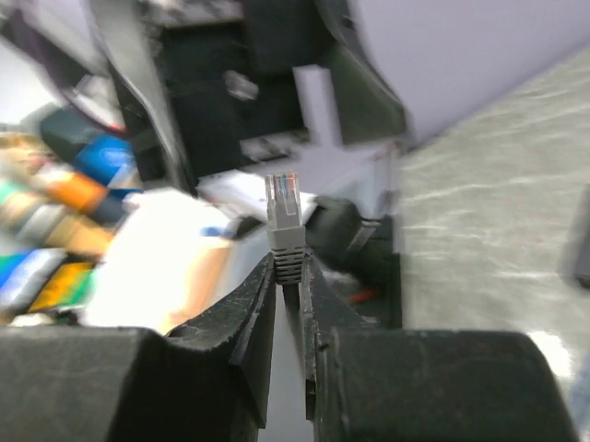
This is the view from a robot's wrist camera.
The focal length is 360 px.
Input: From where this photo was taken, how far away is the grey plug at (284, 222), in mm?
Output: Its depth is about 134 mm.
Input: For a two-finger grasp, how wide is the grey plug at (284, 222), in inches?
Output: I'd estimate 0.5 in.
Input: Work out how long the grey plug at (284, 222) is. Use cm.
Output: Best guess, 4.2 cm.
